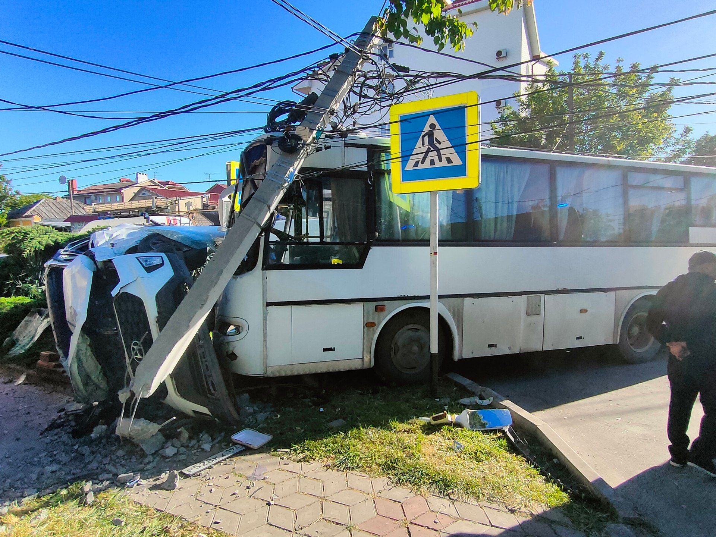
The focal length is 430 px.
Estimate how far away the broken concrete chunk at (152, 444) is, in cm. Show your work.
Opposite edges: (141, 448), (163, 436)
Real size ≈ 22.8 cm
Apparent size = sqrt((163 - 141)^2 + (448 - 436)^2) = 25 px
Depth = focal length * real size / apparent size = 430 * 22.8 / 25 = 392.2 cm
